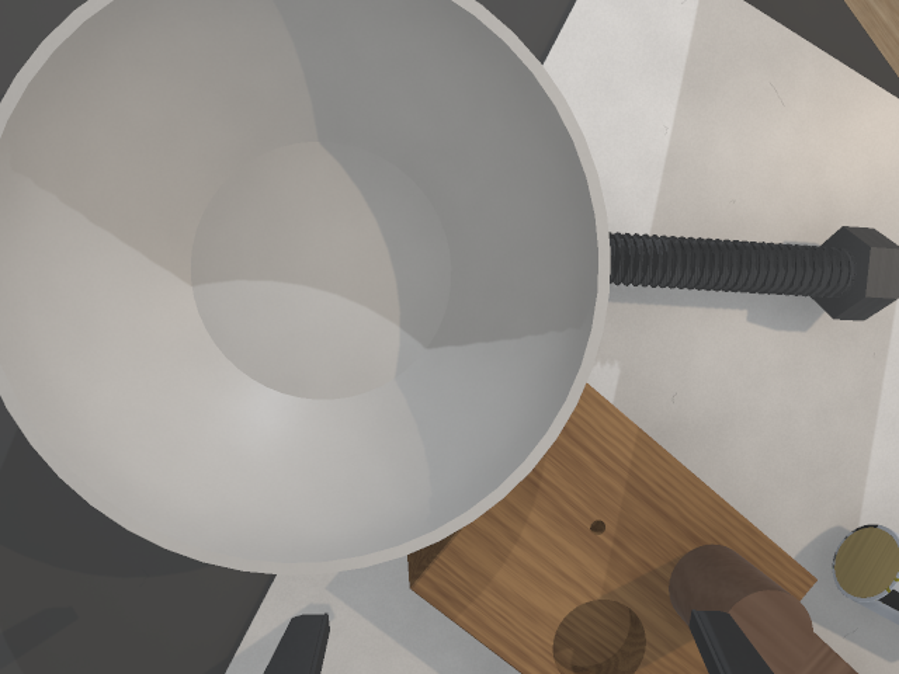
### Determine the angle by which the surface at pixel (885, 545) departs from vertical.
0°.

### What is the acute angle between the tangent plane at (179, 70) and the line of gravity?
34°.

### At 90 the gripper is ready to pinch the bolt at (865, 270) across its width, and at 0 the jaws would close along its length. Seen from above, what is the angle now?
4°.

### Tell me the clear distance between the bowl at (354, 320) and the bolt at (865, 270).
1.1 cm.

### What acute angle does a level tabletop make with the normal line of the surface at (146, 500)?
15°.

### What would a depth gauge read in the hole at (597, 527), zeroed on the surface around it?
0.7 cm.

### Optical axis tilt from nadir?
7°.

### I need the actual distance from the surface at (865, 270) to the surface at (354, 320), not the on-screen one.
15.1 cm.

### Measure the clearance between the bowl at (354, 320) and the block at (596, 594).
1.1 cm.

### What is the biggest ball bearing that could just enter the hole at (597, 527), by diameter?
0.4 cm.

